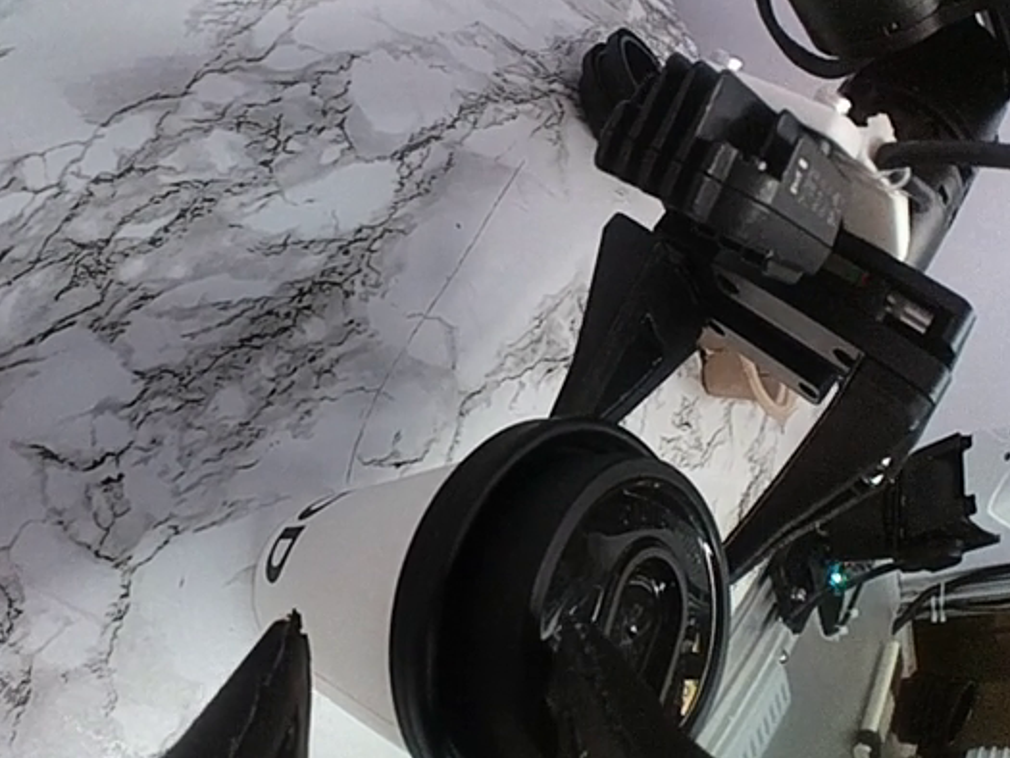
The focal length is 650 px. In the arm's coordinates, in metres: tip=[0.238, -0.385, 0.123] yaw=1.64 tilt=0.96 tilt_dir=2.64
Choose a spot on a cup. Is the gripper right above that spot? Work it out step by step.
Cup: pixel (435, 583)
Where the gripper would land: (428, 649)
Gap right in the picture ≈ 0.001 m
Gap up in the picture ≈ 0.011 m
Picture right, in the arm's axes = (cos(yaw), sin(yaw)) = (cos(1.64), sin(1.64)) = (-0.069, 0.998)
Picture up, in the arm's axes = (-sin(yaw), cos(yaw)) = (-0.998, -0.069)
Move = gap right * picture right + gap up * picture up = 0.001 * (-0.069, 0.998) + 0.011 * (-0.998, -0.069) = (-0.011, 0.000) m
Goal = tip + move = (0.238, -0.385) + (-0.011, 0.000) = (0.227, -0.385) m
Distance to move = sqrt((-0.011)^2 + 0.000^2) = 0.011 m
Lined up (within 0.02 m)? 0.011 < 0.02, so yes
